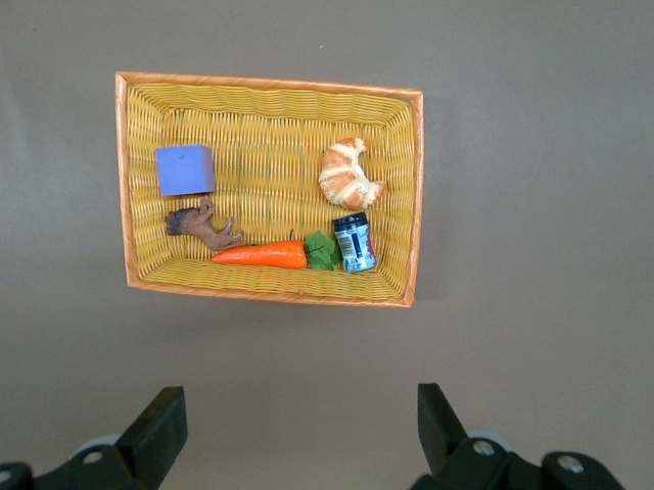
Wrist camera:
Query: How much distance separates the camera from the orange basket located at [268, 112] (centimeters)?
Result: 55.7 centimeters
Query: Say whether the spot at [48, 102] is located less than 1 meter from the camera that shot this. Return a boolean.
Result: True
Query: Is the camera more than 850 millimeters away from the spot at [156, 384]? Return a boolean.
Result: False
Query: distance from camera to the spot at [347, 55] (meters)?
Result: 0.557 meters
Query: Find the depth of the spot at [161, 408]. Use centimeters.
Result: 13.0 centimeters
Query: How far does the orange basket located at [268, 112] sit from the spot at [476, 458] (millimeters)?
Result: 532 millimeters
